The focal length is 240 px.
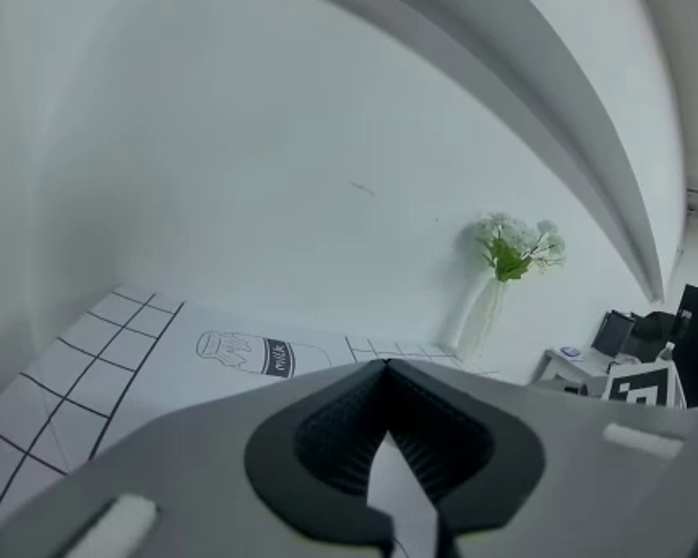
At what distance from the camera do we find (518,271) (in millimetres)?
457

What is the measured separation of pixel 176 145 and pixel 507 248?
0.623m

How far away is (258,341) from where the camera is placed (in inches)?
15.08

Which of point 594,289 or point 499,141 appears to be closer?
point 499,141

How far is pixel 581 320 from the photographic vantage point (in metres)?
0.886

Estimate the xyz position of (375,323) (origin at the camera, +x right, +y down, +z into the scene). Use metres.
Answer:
(0.054, 0.094, 0.512)

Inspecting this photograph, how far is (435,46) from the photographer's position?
1.075 feet

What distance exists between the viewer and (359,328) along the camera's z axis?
0.505 meters

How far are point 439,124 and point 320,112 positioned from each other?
23.0 cm

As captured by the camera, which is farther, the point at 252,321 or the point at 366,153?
the point at 252,321

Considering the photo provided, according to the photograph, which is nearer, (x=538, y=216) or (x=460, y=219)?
(x=460, y=219)

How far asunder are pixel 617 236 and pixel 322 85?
1.488 m

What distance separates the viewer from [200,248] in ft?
1.223

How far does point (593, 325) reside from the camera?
3.209 feet

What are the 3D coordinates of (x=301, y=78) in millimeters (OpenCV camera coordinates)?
(-88, -310, 313)

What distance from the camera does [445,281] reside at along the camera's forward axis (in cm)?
52.8

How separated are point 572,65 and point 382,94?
436 mm

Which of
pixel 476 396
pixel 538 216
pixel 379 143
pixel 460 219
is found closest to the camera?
pixel 476 396

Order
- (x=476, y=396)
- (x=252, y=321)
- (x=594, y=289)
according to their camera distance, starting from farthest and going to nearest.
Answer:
(x=594, y=289) > (x=252, y=321) > (x=476, y=396)

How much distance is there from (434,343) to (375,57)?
2.066ft

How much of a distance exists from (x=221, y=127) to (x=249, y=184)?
0.097m

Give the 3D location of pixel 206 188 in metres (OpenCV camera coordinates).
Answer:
(-0.222, -0.131, 0.344)

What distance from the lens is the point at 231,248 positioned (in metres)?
0.386
